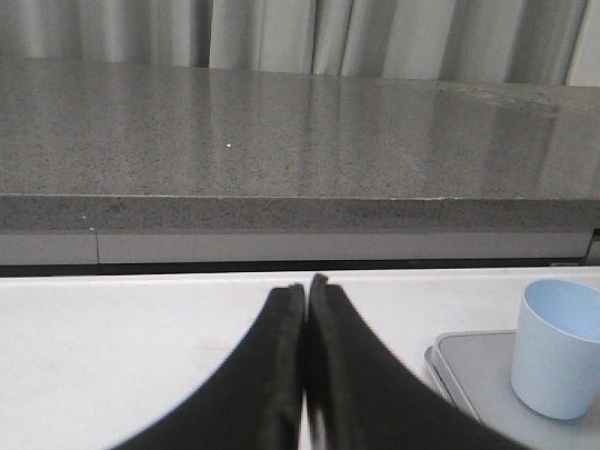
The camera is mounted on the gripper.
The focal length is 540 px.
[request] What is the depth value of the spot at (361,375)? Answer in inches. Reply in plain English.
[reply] The spot at (361,375) appears at a camera distance of 3.2 in.
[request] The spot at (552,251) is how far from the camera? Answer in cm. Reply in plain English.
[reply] From the lens, the spot at (552,251) is about 68.6 cm away.
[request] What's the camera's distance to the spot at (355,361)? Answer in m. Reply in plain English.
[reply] The spot at (355,361) sits 0.086 m from the camera.
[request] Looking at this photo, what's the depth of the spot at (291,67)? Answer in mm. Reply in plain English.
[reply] The estimated depth of the spot at (291,67) from the camera is 1138 mm.
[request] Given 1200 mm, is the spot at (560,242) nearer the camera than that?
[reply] yep
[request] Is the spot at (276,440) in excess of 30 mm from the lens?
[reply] yep
